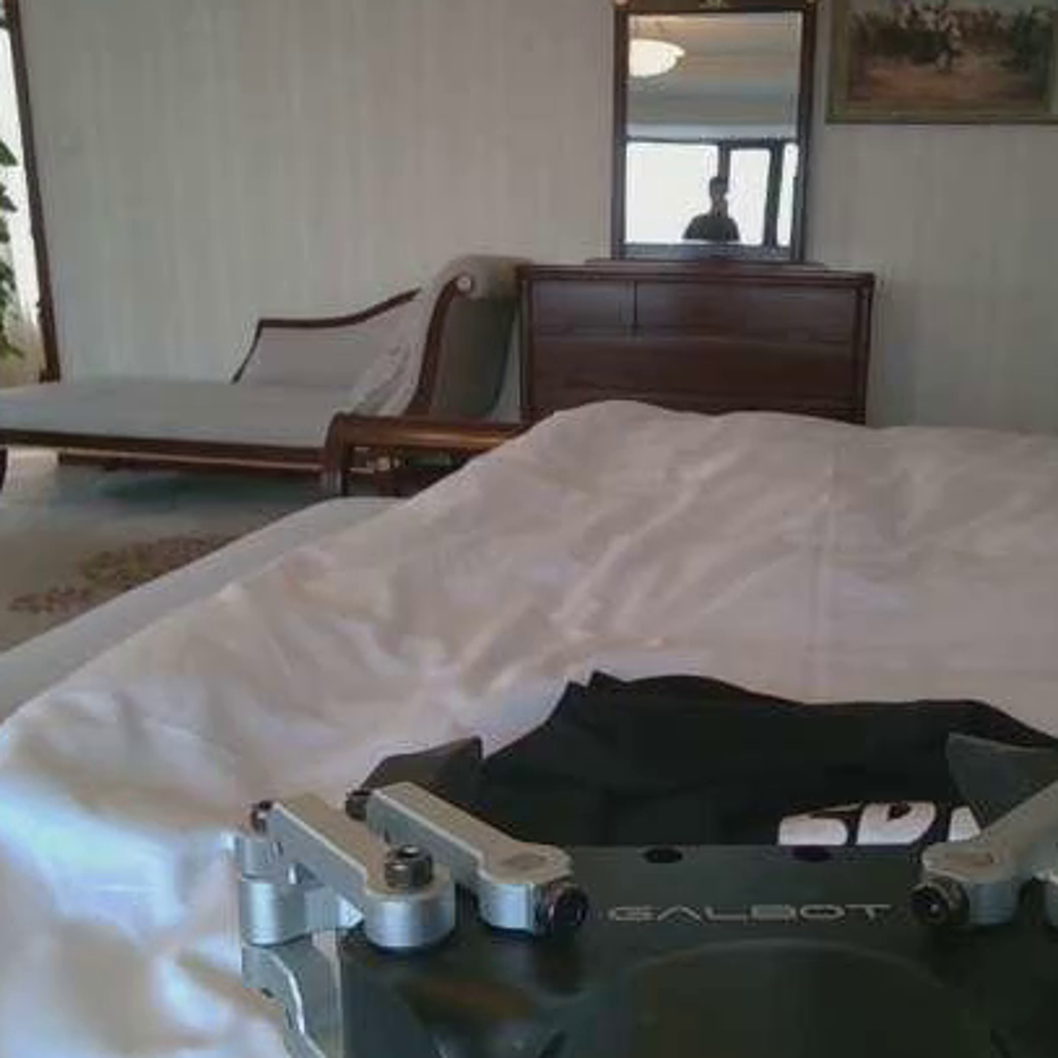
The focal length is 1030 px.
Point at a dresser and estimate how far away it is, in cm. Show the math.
Position in the image: (713, 339)
Edges: (523, 340), (866, 340)
Size in pixels = 866 - 523 = 343 px
Physical size ≈ 110.7 cm
Depth = focal length × physical size / size in pixels = 1030 × 110.7 / 343 = 332.4 cm
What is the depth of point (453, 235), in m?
3.787
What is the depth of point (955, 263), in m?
3.536
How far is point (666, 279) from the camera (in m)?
3.250
